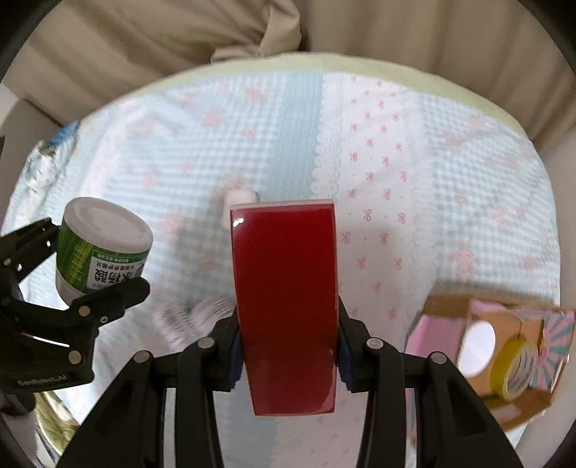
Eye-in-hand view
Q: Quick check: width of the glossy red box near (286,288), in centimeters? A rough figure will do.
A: 4 cm
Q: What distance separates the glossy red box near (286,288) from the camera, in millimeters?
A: 83 mm
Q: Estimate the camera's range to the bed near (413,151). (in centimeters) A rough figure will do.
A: 27 cm
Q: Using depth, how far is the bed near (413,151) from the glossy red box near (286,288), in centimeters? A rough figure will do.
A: 31 cm
